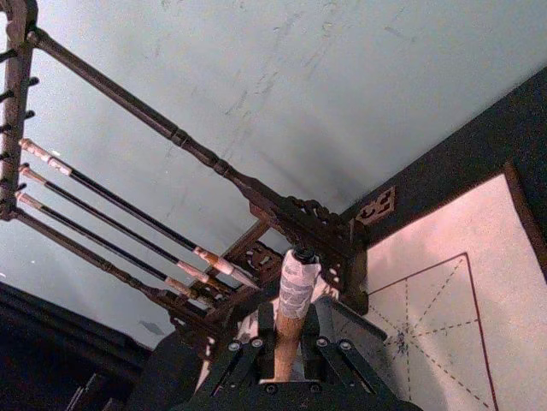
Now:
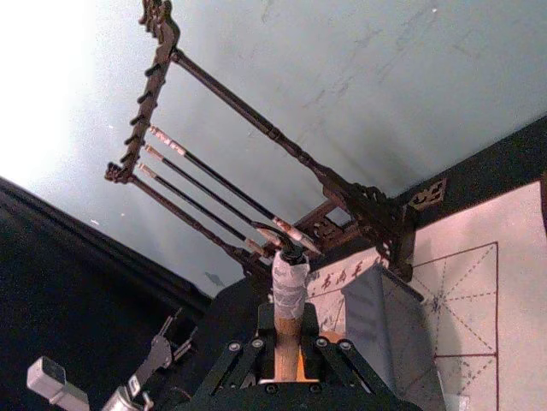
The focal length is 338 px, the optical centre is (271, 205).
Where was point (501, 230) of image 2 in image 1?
[469, 238]
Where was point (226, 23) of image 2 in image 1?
[121, 13]
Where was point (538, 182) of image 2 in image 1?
[501, 175]
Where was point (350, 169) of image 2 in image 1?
[285, 183]
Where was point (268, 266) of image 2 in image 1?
[200, 309]
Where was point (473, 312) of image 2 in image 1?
[452, 350]
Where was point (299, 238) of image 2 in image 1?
[229, 271]
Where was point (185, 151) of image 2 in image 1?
[71, 170]
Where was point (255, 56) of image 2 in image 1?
[161, 53]
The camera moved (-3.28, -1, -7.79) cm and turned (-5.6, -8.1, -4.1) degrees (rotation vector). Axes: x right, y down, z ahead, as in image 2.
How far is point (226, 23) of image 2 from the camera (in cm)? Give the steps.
Match in image 1: (121, 13)
Lens distortion: small
Corrected for the turn = (121, 13) rotated by (5.6, 8.1, 4.1) degrees = (183, -31)
Disparity in y = -31 - 23 = -54 px
Pixels from centre = -31 - 205 = -236 px
Depth = (focal length * move down - pixels from centre * move ahead) / disparity = (338 * (-1) - (-236) * (-7.79)) / (-54) = (-338 - 1838.44) / (-54) = -2176.44 / (-54) = 40.3 cm
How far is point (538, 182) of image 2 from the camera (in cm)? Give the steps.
Match in image 1: (501, 175)
Lens distortion: small
Corrected for the turn = (501, 175) rotated by (5.6, 8.1, 4.1) degrees = (586, 156)
Disparity in x = 586 - 538 = 48 px
Pixels from centre = 586 - 271 = 315 px
Depth = (focal length * move right - pixels from centre * move ahead) / disparity = (338 * (-3.28) - 315 * (-7.79)) / 48 = (-1108.64 - (-2453.85)) / 48 = 1345.21 / 48 = 28.0 cm
